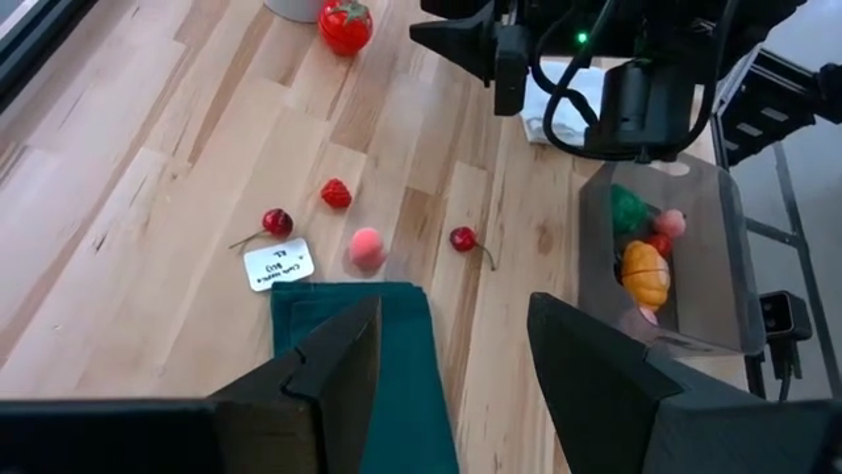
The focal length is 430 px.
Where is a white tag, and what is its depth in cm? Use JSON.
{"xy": [279, 262], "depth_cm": 34.5}
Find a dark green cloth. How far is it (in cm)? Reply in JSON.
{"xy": [411, 448], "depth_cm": 31.6}
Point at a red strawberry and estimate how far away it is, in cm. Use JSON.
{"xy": [337, 198], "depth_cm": 37.0}
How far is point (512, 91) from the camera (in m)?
0.30
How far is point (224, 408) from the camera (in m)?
0.04
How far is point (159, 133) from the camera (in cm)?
35.9
